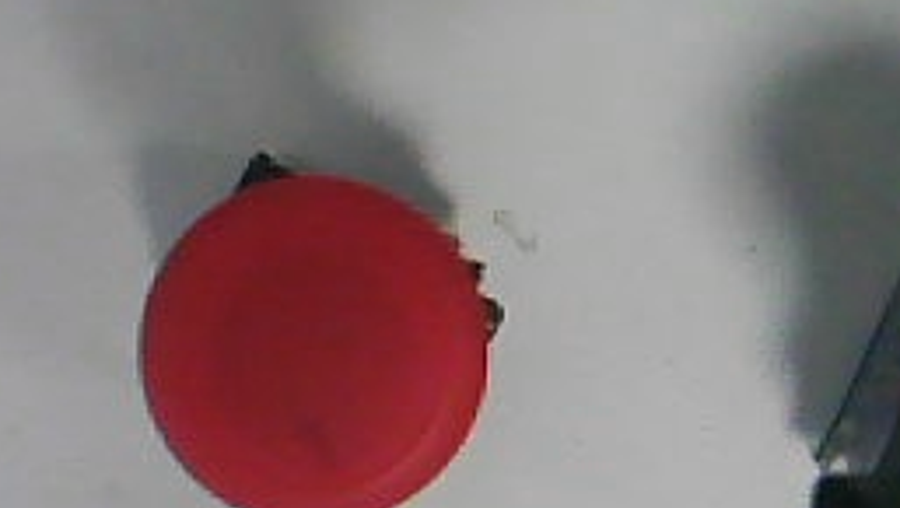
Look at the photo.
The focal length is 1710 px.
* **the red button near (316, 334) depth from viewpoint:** 19 cm
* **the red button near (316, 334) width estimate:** 4 cm
